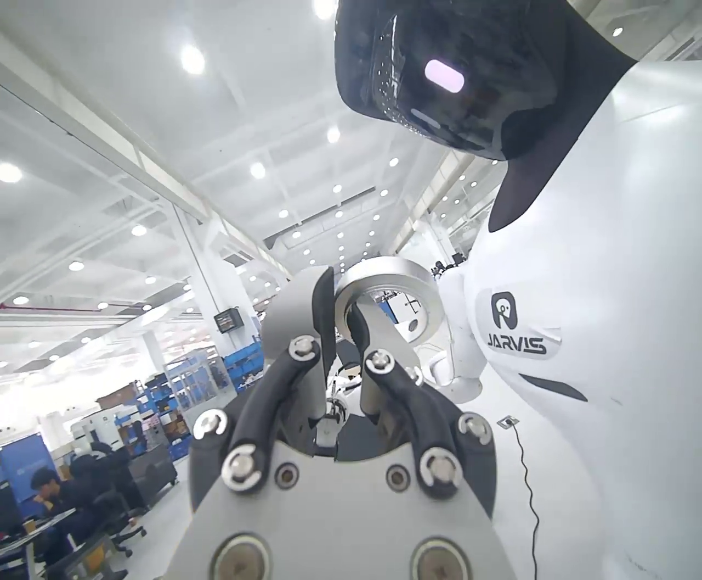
* **depth at the spot at pixel column 270, row 93:** 4.3 m
* **the spot at pixel column 533, row 466 distance to camera:** 1.4 m
* **the spot at pixel column 151, row 182 or the spot at pixel column 452, row 354 in front:** the spot at pixel column 452, row 354
* **the spot at pixel column 100, row 514 range from camera:** 2.3 m
* **distance camera to the spot at pixel column 85, row 393:** 5.6 m
* **true distance the spot at pixel column 352, row 244 to the spot at pixel column 100, row 514:** 8.1 m
